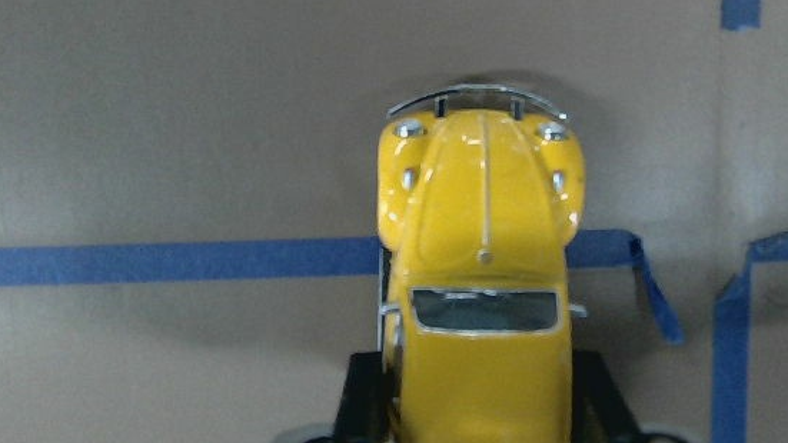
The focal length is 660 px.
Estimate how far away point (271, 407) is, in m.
0.177
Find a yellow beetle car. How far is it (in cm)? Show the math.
Position in the image: (481, 167)
Endpoints: (383, 286), (567, 286)
Span in the image = 567 - 383 = 184 px
True span ≈ 4.0 cm
Distance from the camera = focal length × true span / span in the image = 660 × 4.0 / 184 = 14.3 cm
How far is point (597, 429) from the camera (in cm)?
12.8
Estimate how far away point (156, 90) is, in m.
0.168
